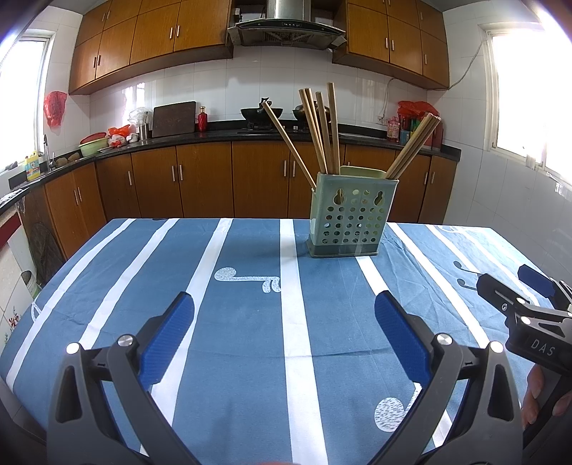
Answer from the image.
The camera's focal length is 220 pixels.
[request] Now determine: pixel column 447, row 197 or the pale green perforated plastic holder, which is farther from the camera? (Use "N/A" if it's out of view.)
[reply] Pixel column 447, row 197 is more distant.
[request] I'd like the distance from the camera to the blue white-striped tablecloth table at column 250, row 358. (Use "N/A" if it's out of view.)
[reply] It's about 20.1cm away.
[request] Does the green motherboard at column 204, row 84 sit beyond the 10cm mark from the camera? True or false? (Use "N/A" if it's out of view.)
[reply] N/A
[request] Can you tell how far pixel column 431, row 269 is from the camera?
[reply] The depth is 34.2cm.
